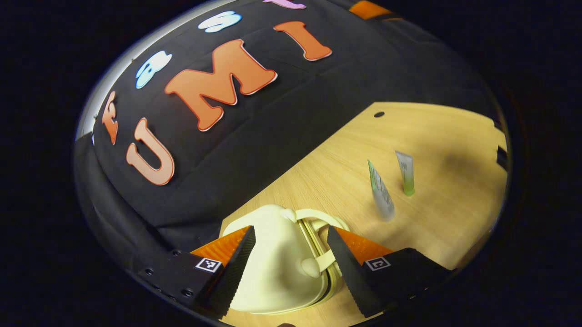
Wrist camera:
Let me know the depth of the black cloth wall at 282,136. [inches] No need to be exact. Reply in plain English. Its depth is about 22 inches.
Where along the depth axis is the green cap at 406,175, counting from the camera? [inches] No need to be exact. Reply in plain English. Its depth is about 8 inches.
Find the distance between the green cap at 406,175 and the spot at 288,158. [inches] No need to be exact. Reply in plain English. Estimated: 19 inches.
Checking: how far is the spot at 256,105 from my camera right now? [inches] No need to be exact. Reply in plain English. Depth: 19 inches.
I want to know how far the spot at 351,176 is from the camera. [inches] No need to be exact. Reply in plain English. I'd estimate 16 inches.
